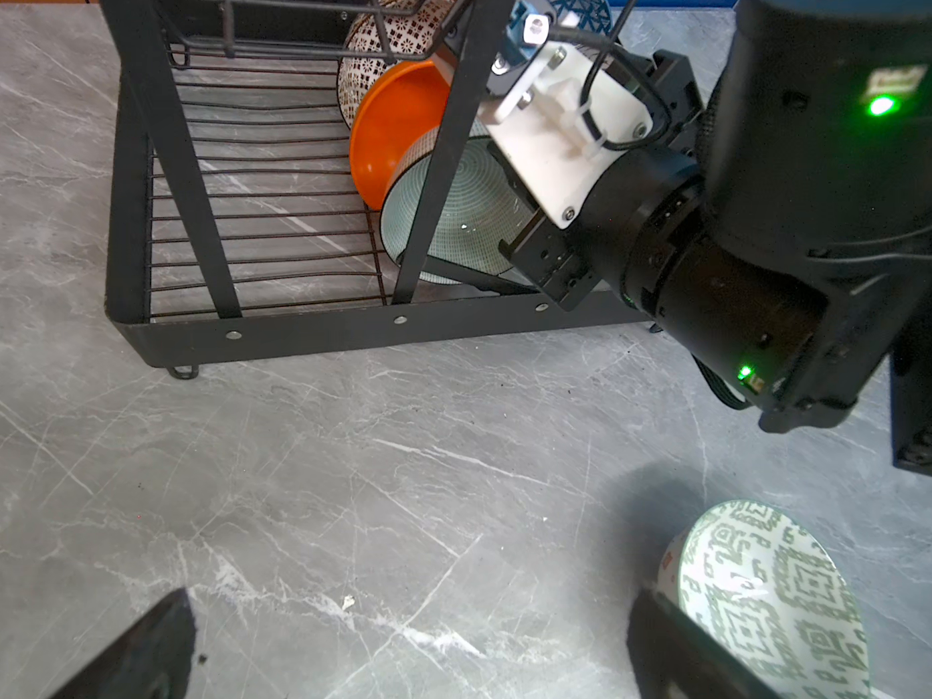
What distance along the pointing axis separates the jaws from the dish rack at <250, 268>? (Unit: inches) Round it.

10in

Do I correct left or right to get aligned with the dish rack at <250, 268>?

left

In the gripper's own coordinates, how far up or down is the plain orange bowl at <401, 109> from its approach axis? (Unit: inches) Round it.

up 4in

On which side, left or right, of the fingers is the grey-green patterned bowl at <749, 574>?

right

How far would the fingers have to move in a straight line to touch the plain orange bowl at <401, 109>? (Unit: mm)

293mm

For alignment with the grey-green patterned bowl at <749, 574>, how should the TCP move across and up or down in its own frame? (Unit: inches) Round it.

right 9in / down 6in

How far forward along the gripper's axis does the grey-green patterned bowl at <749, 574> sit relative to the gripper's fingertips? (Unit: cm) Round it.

14cm

